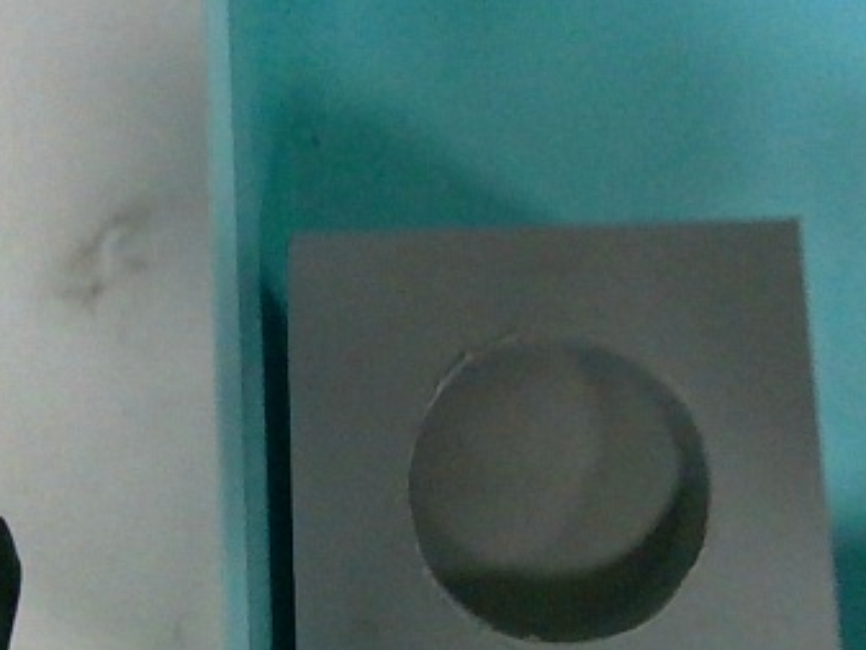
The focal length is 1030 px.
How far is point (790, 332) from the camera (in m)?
0.172
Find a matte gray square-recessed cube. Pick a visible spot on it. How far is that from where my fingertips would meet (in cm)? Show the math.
Where the fingertips would meet: pixel (421, 534), depth ≈ 10.2 cm
Matte gray square-recessed cube: pixel (564, 558), depth ≈ 17.5 cm
Ahead = object depth - fingertip depth = 17.5 - 10.2 = 7.3 cm
Right of the fingertips ≈ 3.1 cm
Down from the fingertips ≈ 2.0 cm
Distance = √(ahead² + right² + down²) = √(7.3² + 3.1² + 2.0²) = 8.2 cm
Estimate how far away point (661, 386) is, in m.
0.170
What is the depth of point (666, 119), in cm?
25.9
